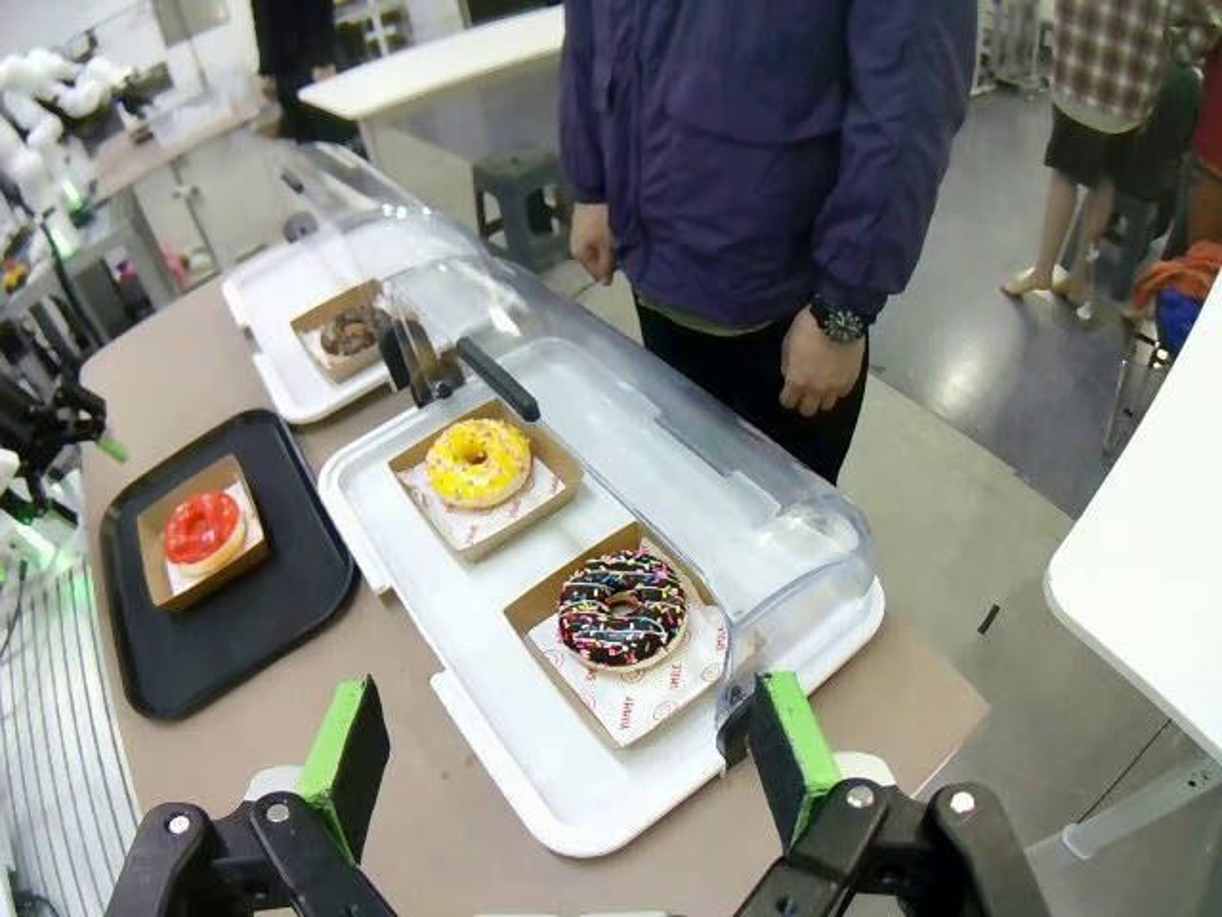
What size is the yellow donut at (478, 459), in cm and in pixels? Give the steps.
Actual size ≈ 9.5 cm
Edge pixels: (426, 463), (529, 463)
Apparent size = 529 − 426 = 103 px
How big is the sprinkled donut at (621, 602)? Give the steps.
Actual size ≈ 9.3 cm
Edge pixels: (557, 624), (684, 599)
Apparent size = √((684 − 557)² + (624 − 599)²) = 129 px
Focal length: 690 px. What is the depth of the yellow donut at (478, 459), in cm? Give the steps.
Distance = focal length × actual size ÷ apparent size = 690 × 9.5 ÷ 103 = 63.6 cm
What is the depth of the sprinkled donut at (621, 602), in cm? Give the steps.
Distance = focal length × actual size ÷ apparent size = 690 × 9.3 ÷ 129 = 49.7 cm
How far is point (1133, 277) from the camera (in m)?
2.052
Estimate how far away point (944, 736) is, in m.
0.430
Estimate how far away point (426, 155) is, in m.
3.292
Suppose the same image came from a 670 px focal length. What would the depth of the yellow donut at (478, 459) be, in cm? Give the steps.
Distance = focal length × actual size ÷ apparent size = 670 × 9.5 ÷ 103 = 61.8 cm
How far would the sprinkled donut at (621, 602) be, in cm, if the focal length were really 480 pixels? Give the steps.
Distance = focal length × actual size ÷ apparent size = 480 × 9.3 ÷ 129 = 34.6 cm
